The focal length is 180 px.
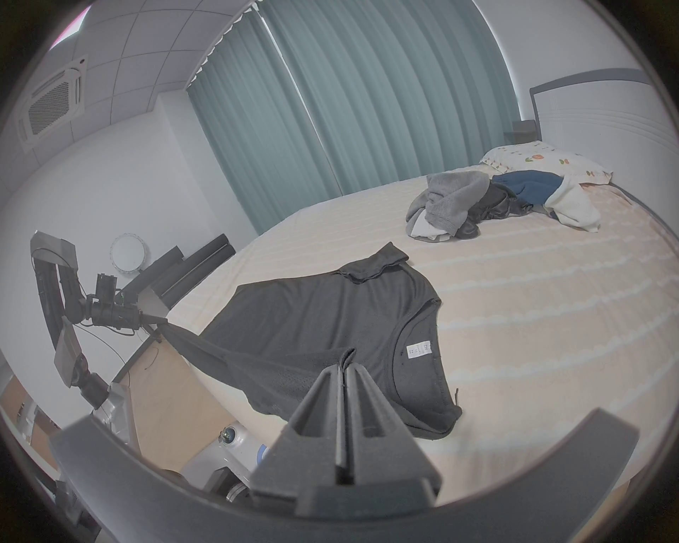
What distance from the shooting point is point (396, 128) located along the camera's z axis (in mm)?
1222

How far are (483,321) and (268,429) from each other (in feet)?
1.08

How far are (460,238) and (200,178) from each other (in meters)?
2.92

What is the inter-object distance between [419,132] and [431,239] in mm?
1357

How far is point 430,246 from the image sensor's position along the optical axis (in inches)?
15.85

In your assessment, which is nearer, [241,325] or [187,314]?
[241,325]

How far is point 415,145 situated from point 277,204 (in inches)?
66.22

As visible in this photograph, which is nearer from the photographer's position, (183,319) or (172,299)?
(183,319)

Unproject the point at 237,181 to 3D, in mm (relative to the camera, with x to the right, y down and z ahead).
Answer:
(-1390, -1240, 2166)

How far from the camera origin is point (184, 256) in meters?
1.93

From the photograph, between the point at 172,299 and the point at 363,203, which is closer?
the point at 363,203

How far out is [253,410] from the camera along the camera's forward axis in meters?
0.22

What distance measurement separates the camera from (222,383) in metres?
0.27

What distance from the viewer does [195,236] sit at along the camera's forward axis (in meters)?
2.02

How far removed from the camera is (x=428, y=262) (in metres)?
0.36

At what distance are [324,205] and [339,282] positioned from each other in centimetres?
112.0

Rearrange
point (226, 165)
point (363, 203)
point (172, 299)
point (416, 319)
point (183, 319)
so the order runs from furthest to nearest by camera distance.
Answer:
point (226, 165) > point (172, 299) > point (363, 203) > point (183, 319) > point (416, 319)

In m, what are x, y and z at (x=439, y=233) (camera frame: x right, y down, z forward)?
(0.229, -0.088, 0.380)

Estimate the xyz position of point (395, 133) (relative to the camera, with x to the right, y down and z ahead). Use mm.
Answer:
(467, -1140, 1252)

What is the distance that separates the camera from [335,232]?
2.424 feet

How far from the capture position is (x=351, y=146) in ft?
4.76

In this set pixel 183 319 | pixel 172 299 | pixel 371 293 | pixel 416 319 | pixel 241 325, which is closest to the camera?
pixel 416 319

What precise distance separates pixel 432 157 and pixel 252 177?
2044mm
